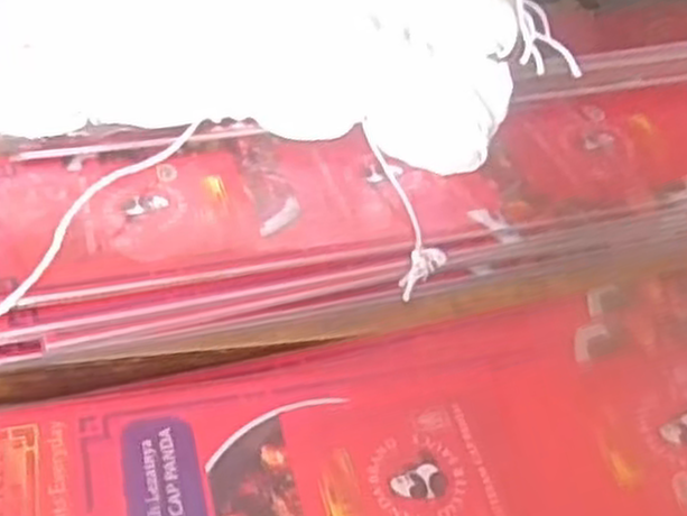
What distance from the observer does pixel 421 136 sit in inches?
15.53

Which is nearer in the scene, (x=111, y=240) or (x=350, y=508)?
(x=350, y=508)

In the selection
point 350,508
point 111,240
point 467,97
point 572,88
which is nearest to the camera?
point 350,508

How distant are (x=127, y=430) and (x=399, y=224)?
137 mm

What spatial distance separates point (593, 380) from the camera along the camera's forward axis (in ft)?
1.17

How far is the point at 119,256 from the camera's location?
34.0cm

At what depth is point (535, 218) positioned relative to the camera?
1.241 feet

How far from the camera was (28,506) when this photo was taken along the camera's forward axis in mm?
292

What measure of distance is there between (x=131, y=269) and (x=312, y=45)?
0.453ft

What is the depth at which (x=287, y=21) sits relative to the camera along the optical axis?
1.303 feet

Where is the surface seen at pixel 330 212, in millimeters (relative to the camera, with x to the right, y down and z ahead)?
(-6, -19, 372)

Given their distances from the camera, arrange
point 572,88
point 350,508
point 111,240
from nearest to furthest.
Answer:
point 350,508, point 111,240, point 572,88

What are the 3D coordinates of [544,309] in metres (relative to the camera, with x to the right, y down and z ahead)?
(0.086, 0.022, 0.381)

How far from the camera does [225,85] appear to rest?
40.7cm

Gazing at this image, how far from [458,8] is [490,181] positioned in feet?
0.26

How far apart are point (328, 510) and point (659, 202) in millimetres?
200

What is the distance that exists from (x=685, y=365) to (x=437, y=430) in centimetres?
11.1

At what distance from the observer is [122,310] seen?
12.98 inches

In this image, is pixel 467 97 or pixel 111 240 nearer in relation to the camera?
pixel 111 240

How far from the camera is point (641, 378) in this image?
1.175 ft

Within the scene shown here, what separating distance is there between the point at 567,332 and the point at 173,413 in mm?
165

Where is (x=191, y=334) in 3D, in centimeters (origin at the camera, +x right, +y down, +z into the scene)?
(-5.9, 3.0, 33.8)
